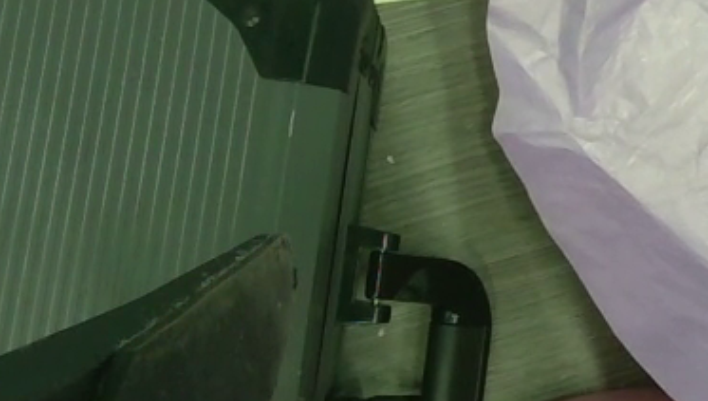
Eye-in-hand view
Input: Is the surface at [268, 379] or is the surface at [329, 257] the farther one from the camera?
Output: The surface at [329, 257]
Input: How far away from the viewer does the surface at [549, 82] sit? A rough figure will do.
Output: 33 centimeters
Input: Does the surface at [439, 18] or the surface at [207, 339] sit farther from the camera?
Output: The surface at [439, 18]
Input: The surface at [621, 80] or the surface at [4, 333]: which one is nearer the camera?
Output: The surface at [4, 333]
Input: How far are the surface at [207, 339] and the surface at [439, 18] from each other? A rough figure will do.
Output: 27 centimeters
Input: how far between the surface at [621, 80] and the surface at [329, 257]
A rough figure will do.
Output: 15 centimeters
